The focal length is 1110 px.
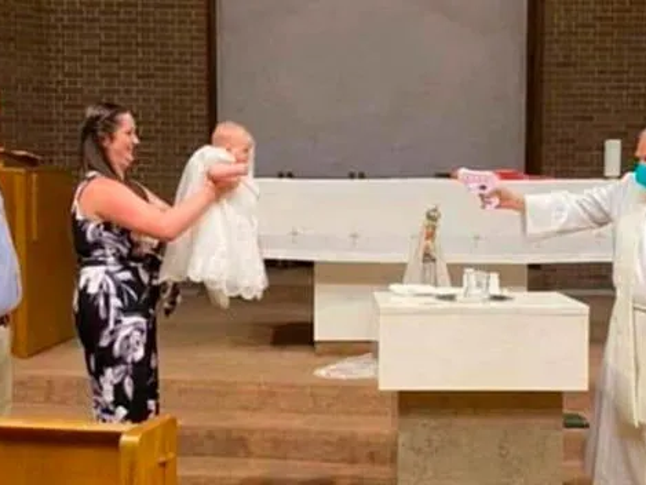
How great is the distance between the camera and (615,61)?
8461 millimetres

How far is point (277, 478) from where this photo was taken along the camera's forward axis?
402 cm

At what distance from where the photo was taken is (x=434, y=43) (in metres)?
8.77

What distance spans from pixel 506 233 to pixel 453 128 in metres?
3.88

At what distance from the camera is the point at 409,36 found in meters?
8.78

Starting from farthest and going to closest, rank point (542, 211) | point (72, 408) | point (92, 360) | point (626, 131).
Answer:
point (626, 131) → point (72, 408) → point (542, 211) → point (92, 360)

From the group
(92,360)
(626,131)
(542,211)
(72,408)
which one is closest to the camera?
(92,360)

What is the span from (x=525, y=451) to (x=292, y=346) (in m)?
2.67

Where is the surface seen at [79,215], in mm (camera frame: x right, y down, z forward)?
(-625, -69, 2858)

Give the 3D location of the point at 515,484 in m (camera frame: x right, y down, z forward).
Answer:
(0.53, 0.66, 3.02)

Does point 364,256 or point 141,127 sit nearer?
point 364,256

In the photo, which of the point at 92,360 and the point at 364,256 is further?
the point at 364,256

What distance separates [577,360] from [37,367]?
2824 millimetres

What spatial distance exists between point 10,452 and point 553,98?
701 centimetres

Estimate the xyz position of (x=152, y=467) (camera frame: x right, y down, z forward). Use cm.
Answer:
(-31, 41, 203)

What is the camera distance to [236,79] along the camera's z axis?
29.1 ft

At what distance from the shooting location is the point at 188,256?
3383 mm

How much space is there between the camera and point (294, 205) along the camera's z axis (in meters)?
5.04

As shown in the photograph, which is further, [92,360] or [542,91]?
[542,91]

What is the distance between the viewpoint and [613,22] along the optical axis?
8438 mm

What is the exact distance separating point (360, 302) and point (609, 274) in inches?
149

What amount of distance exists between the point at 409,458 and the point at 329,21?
6.24 metres

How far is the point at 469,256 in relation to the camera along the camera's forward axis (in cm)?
500
